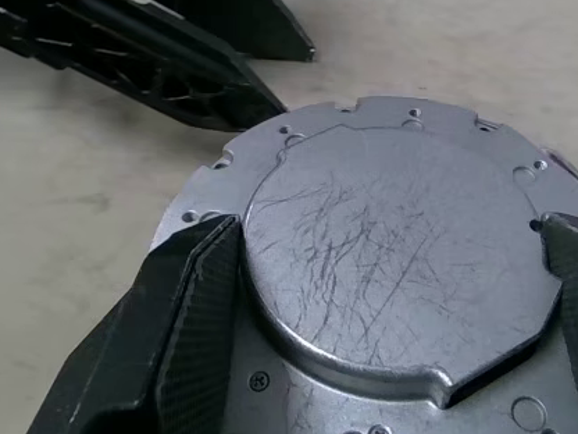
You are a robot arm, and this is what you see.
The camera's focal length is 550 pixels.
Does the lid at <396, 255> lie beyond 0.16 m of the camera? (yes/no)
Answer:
no
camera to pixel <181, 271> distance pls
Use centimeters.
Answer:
I'd say 7.8 cm.
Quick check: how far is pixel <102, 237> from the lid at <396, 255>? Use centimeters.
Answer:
Approximately 9.5 cm.
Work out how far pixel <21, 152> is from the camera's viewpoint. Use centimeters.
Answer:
I'd estimate 18.3 cm.
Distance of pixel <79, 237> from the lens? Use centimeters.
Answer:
About 16.0 cm.
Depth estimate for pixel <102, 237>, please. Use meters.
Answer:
Roughly 0.159 m from the viewpoint.
